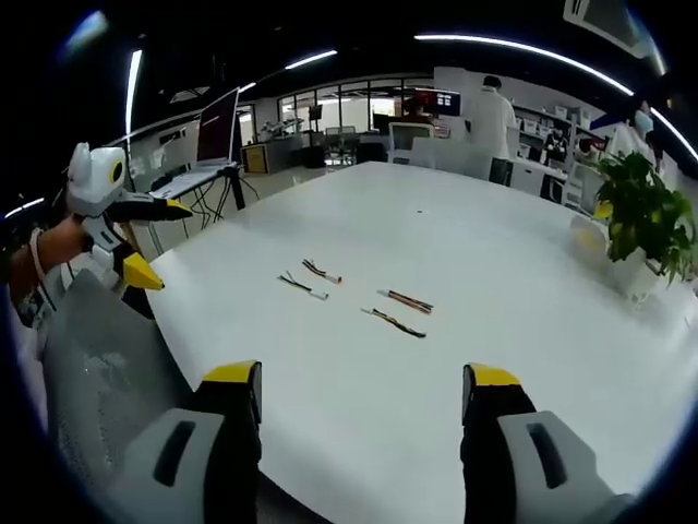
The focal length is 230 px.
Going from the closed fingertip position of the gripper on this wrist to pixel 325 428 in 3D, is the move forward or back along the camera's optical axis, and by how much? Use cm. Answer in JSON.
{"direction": "forward", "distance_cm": 4.7}

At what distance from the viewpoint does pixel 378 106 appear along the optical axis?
4837 millimetres

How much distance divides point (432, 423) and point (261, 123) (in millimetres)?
6887

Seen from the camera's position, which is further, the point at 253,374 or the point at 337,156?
the point at 337,156

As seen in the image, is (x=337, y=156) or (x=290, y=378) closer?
(x=290, y=378)

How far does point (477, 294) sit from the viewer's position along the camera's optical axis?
12.42 inches

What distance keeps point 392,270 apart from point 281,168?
5.164m

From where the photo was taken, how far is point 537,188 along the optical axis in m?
2.459

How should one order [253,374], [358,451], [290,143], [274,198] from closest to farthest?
[253,374], [358,451], [274,198], [290,143]

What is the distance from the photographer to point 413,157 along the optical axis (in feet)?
3.900

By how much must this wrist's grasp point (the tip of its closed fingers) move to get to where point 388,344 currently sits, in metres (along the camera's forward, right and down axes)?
(0.128, 0.027, 0.037)

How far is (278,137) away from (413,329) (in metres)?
5.786

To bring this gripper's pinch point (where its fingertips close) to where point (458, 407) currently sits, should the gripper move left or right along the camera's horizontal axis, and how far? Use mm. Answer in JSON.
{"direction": "right", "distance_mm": 92}

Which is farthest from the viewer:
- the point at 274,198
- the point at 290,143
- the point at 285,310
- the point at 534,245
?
the point at 290,143

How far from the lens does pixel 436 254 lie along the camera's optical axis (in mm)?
409

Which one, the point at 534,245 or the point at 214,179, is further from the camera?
the point at 214,179

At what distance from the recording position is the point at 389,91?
4568 mm

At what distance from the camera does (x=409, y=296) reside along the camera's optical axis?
0.322 meters

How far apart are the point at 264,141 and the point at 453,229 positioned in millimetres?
5315

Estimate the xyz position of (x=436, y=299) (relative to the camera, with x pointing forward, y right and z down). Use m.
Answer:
(0.313, 0.116, 0.049)

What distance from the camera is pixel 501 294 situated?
31.2 cm

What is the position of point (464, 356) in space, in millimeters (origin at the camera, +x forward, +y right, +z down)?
(232, 127, 107)

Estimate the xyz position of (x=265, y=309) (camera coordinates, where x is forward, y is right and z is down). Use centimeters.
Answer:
(30.7, -12.9, 6.3)

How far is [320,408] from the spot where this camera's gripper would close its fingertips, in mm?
117

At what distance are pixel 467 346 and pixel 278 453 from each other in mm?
239

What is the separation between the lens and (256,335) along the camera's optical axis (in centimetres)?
26.7

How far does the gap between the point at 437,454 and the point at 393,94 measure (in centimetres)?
637.5
